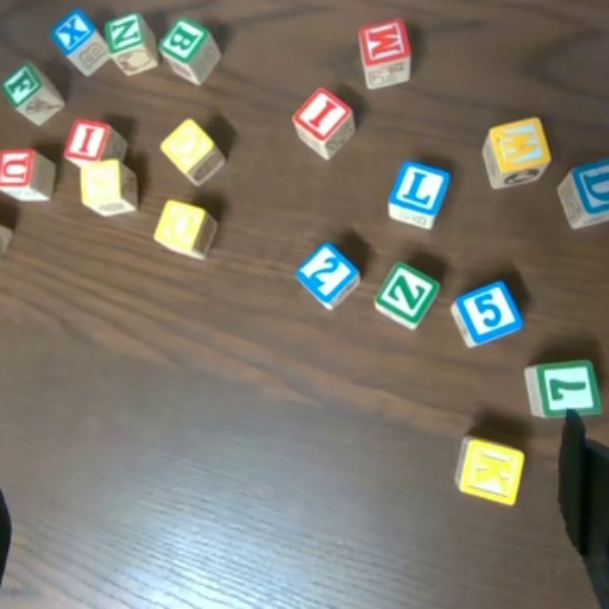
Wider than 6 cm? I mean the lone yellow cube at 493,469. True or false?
False.
